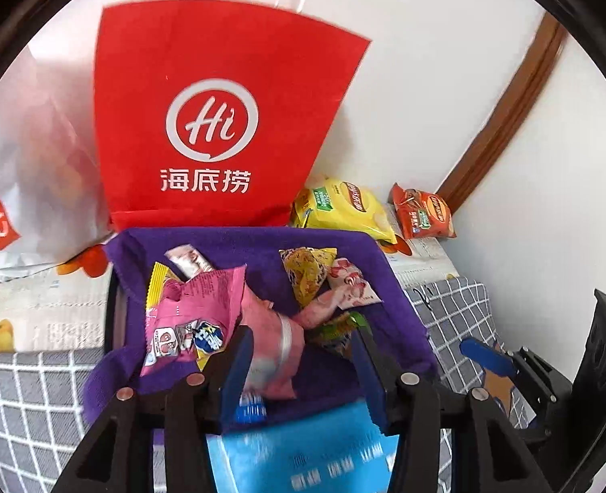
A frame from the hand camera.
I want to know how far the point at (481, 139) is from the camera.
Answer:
17.4 inches
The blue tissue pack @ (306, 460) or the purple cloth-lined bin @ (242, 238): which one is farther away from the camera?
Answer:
The purple cloth-lined bin
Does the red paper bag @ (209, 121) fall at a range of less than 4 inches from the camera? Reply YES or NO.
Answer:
NO
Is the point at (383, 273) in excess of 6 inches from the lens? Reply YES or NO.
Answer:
YES
